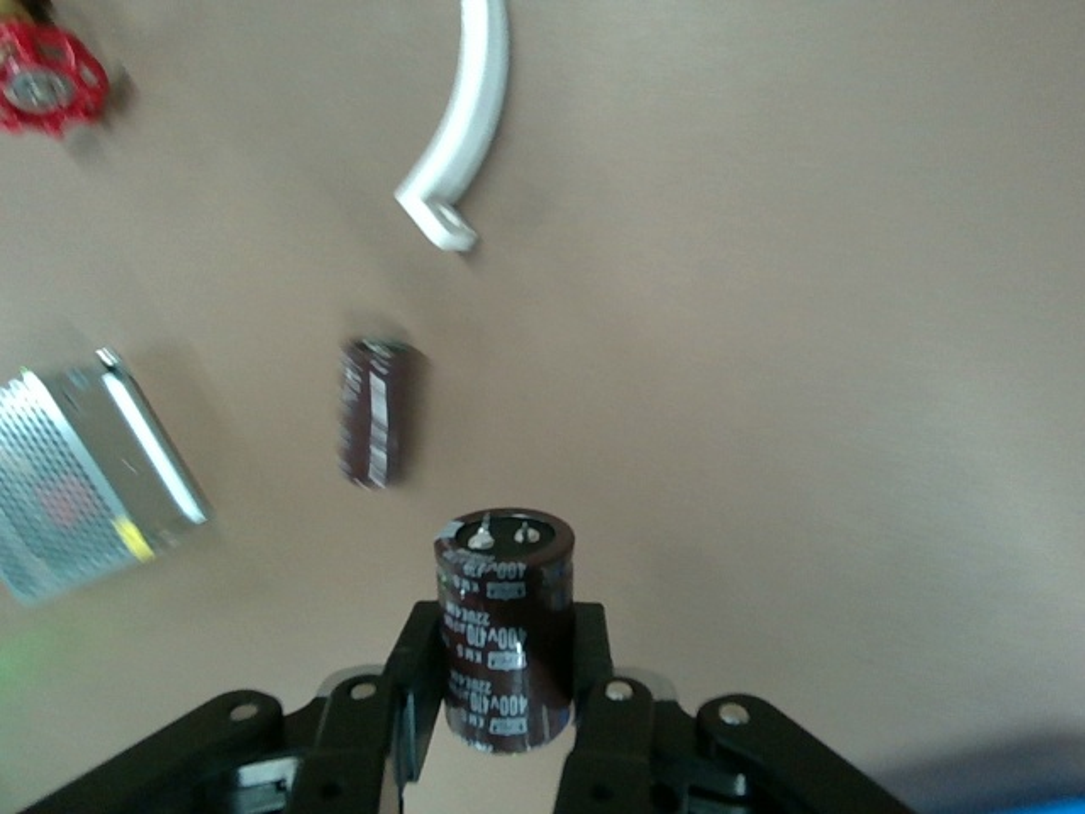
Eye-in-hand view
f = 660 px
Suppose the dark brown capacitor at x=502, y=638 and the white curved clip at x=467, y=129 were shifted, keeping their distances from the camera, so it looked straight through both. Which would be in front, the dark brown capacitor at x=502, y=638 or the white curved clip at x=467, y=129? the dark brown capacitor
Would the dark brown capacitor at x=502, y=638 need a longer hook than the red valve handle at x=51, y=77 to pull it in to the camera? no
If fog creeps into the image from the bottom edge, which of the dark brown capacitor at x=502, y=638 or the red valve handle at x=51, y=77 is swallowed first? the dark brown capacitor
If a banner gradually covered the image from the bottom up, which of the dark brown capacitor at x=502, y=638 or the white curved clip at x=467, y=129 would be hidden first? the dark brown capacitor
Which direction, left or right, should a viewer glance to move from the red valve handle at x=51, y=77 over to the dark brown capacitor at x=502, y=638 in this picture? right
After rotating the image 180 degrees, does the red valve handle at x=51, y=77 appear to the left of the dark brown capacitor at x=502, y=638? no
